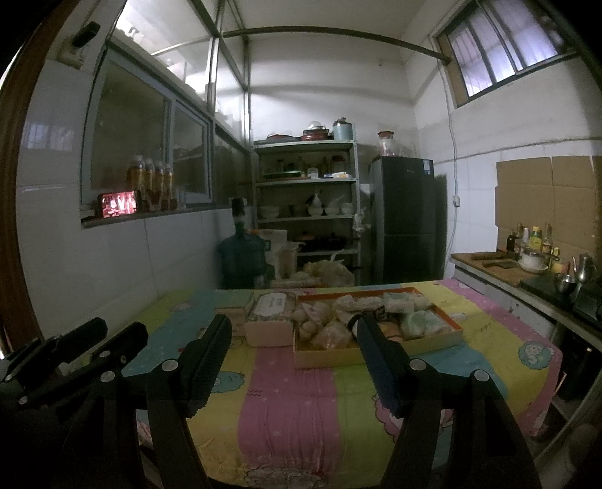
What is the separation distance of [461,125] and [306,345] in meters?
2.22

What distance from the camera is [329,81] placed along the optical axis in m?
2.17

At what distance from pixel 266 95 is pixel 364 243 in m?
2.05

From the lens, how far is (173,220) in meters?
0.78

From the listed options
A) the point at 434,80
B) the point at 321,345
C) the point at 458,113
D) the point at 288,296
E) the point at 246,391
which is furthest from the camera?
the point at 434,80

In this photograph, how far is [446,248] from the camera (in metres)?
2.01

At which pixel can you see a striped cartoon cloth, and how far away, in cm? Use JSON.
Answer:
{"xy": [294, 410], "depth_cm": 24.8}

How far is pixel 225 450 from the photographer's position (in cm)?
20.0

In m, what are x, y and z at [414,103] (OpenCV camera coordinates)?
(1.469, -1.902, 2.135)

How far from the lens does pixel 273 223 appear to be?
229.2cm

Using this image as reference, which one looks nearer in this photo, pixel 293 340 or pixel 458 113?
pixel 293 340

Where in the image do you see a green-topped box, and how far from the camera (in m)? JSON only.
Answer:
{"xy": [235, 301], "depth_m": 0.447}

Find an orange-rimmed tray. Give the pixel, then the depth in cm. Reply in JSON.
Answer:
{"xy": [327, 356], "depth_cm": 32.2}

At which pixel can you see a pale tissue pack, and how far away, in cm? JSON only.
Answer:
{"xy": [269, 320], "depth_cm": 38.4}

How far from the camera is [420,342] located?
31.7 cm

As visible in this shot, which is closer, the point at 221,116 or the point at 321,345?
the point at 321,345

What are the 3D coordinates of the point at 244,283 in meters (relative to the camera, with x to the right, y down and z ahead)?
(-0.285, 0.147, 1.254)

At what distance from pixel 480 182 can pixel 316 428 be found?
6.685 ft

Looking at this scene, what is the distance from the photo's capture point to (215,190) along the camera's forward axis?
143.3cm

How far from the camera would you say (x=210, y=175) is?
4.469ft

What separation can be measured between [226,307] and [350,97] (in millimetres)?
2770
